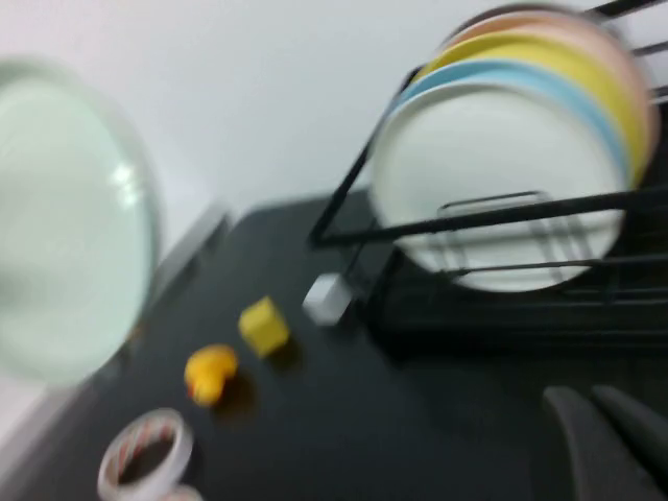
From the viewpoint of this photo, the rack located at (501, 219) is 42.7 centimeters away.
From the viewpoint of this photo, the surface at (593, 40) is 46.2 centimeters away.
From the viewpoint of this photo, the yellow duck located at (210, 372) is 62.2 centimeters away.
